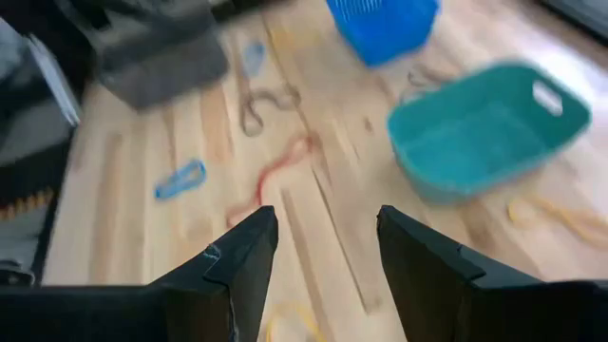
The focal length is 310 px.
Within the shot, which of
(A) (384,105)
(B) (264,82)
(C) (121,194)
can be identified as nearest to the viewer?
(A) (384,105)

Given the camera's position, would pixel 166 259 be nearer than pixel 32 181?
Yes

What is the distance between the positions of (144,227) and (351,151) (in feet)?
0.884

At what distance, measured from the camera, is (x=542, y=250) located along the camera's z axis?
0.257m

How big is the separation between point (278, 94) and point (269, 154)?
10.7cm

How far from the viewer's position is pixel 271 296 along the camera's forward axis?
0.296 m

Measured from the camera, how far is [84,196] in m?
0.441

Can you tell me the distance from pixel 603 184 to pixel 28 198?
2.364ft

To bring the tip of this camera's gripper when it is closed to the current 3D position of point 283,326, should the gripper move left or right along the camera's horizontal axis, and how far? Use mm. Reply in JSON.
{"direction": "left", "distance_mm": 27}

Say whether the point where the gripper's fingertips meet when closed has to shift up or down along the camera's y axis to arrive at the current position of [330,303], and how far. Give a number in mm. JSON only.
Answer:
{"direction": "down", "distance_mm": 103}

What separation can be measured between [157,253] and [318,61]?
1.125 ft

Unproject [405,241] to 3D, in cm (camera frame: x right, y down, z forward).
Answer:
(2.8, 2.0, 8.3)

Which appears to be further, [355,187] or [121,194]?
[121,194]

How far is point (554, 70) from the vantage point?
34.9 centimetres

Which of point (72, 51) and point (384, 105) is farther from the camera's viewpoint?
point (72, 51)

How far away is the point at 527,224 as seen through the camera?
27.1cm

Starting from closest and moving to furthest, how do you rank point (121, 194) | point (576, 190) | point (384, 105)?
1. point (576, 190)
2. point (384, 105)
3. point (121, 194)

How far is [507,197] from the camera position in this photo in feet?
0.945

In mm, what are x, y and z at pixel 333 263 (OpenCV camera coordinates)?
(31, 91, 298)

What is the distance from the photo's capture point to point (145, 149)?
461 millimetres

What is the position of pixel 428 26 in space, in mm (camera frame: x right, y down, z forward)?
(163, -184, 394)

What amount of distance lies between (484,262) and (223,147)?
0.386 m

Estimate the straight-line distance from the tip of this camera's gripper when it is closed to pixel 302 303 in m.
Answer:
0.205

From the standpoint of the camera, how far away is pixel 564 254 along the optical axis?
25.2 cm

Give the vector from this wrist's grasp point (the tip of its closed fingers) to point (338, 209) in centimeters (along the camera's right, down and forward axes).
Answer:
(2.8, 2.4, 21.8)

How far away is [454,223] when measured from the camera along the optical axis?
11.33 inches

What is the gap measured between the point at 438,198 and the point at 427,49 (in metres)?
0.237
